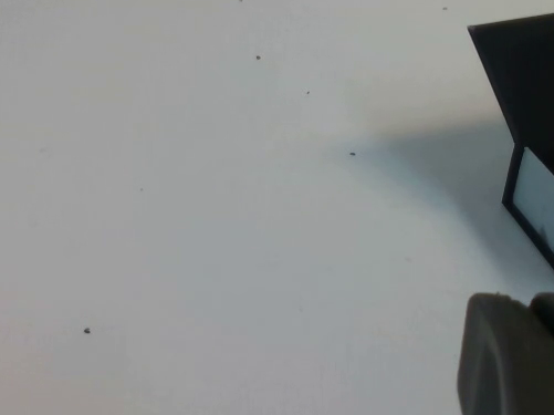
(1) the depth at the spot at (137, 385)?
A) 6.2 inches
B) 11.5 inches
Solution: B
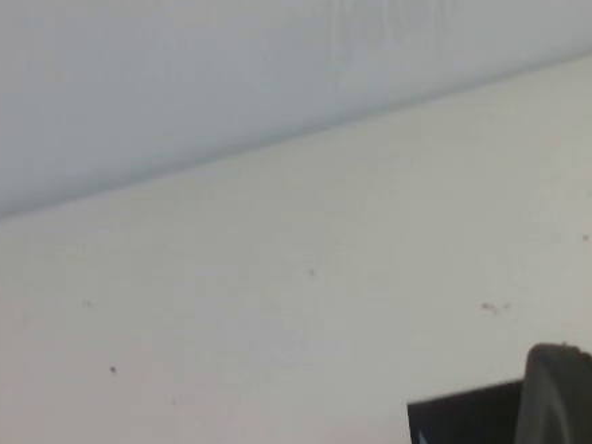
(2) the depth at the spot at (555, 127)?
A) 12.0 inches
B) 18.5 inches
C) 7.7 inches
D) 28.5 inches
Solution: D
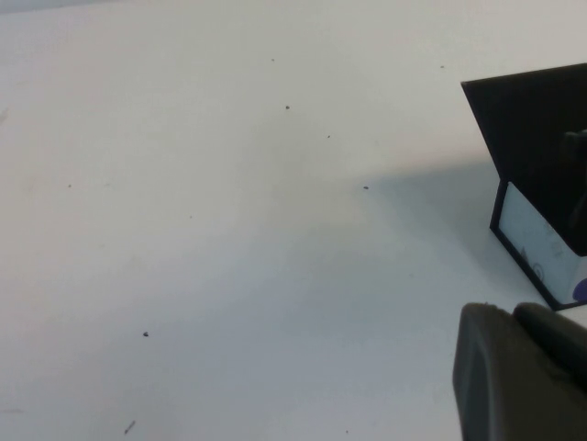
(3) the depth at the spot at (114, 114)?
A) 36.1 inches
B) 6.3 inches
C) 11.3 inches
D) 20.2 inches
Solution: D
